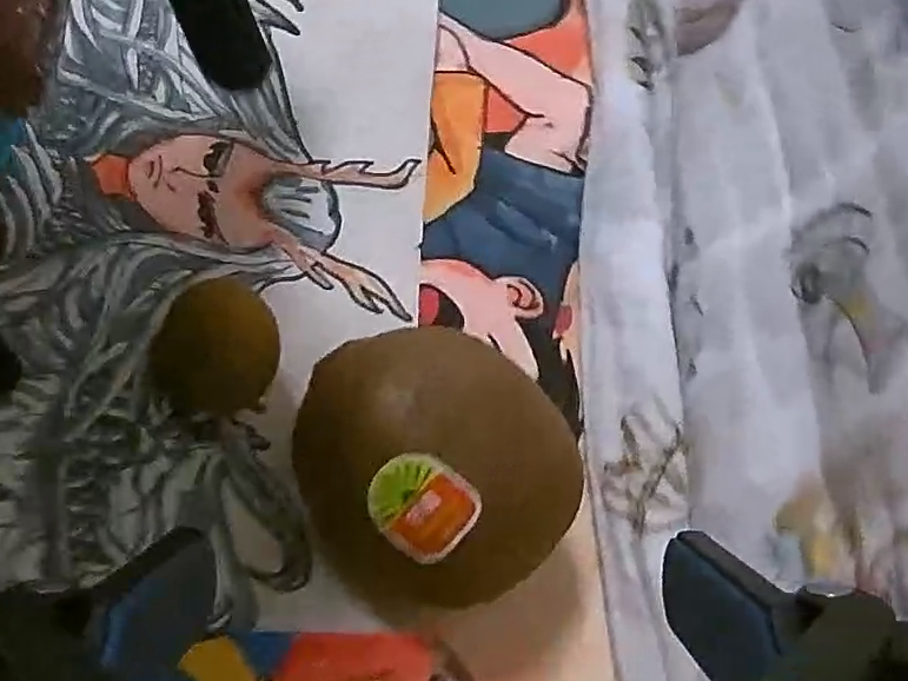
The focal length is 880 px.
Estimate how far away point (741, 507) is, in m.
0.203
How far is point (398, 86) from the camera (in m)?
0.241
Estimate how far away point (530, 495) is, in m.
0.175
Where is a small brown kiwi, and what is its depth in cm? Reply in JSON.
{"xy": [217, 344], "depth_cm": 18.5}
